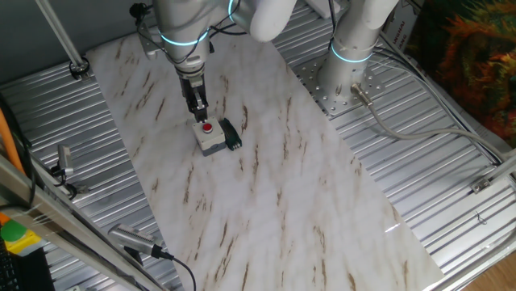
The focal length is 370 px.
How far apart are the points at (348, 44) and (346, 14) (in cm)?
8.3
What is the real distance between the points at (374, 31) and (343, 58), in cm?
12.4
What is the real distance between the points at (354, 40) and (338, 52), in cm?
7.7
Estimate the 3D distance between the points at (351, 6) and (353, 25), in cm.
5.2
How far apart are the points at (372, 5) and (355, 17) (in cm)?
7.5
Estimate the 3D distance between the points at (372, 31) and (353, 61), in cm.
11.2
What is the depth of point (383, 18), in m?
0.965
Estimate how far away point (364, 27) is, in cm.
97.4
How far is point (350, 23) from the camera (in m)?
0.990
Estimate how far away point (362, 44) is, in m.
1.029
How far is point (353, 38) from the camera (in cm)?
101.7
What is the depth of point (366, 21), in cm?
95.3
